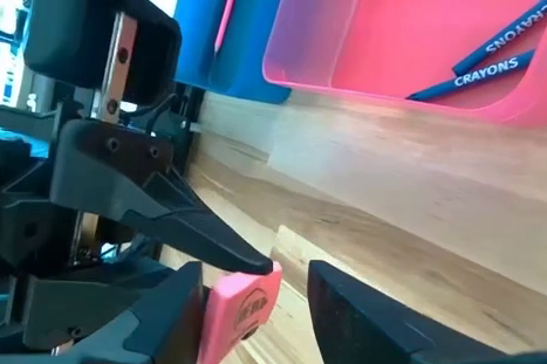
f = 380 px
does the gripper's pointing line pass within 2 inches of the pink bin near column 371, row 50
Write 1 for yes and 0 for no.
=> 0
What distance is the blue crayon near column 514, row 27 from the robot's fingertips? Reply in plain English.
=> Distance from the fingertips to the blue crayon near column 514, row 27: 8.7 inches.
Report the distance the pink bin near column 371, row 50 lies ahead of the fingertips along the gripper's heading. Answer in a sentence.
=> Along the tool axis, the pink bin near column 371, row 50 sits beyond the tool tip by 8.8 inches.
